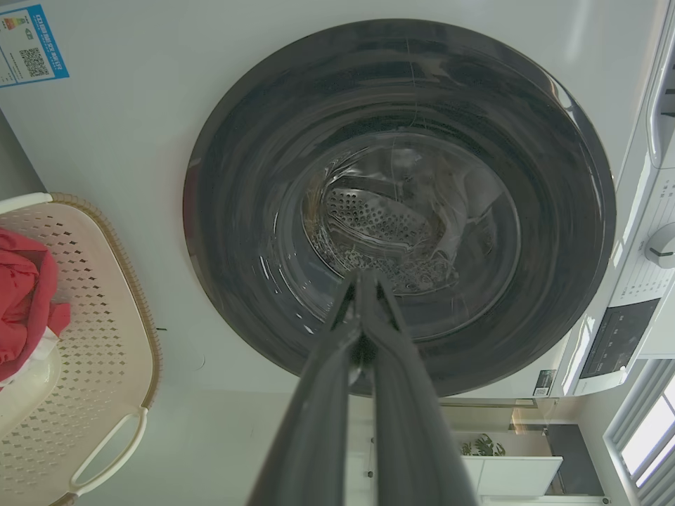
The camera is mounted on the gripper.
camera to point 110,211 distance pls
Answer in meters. 0.454 meters, roughly.
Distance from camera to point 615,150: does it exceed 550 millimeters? no
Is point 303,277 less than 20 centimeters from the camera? no
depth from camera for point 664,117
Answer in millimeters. 310 millimeters or so.
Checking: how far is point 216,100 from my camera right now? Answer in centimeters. Depth: 36.0 centimeters.
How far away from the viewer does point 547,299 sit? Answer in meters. Approximately 0.385 meters.
